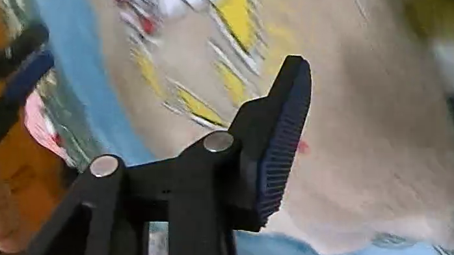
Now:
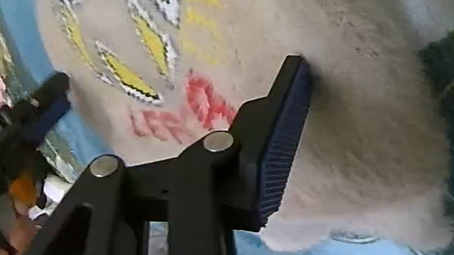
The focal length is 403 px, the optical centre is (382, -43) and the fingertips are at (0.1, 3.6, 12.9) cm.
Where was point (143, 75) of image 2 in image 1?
[217, 109]
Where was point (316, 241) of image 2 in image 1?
[358, 247]
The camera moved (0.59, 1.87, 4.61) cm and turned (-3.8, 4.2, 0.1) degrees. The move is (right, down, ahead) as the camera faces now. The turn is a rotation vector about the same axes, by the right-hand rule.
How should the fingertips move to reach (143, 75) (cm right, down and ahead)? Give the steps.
Match in image 1: (217, 109)
Lens distortion: too large to triangulate
Depth ≈ 19.1 cm
Right of the camera ≈ -13.5 cm
Down from the camera ≈ 6.6 cm
Offset = (right, down, depth) - fingertips = (-13.5, 6.6, 19.1) - (0.1, 3.6, 12.9) = (-13.6, 3.0, 6.2) cm
Is that point where the fingertips would close? no
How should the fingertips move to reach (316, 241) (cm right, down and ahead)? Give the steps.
Match in image 1: (358, 247)
Lens distortion: too large to triangulate
Depth ≈ 18.3 cm
Right of the camera ≈ -3.7 cm
Down from the camera ≈ 16.0 cm
Offset = (right, down, depth) - fingertips = (-3.7, 16.0, 18.3) - (0.1, 3.6, 12.9) = (-3.8, 12.4, 5.4) cm
Is that point where the fingertips would close? no
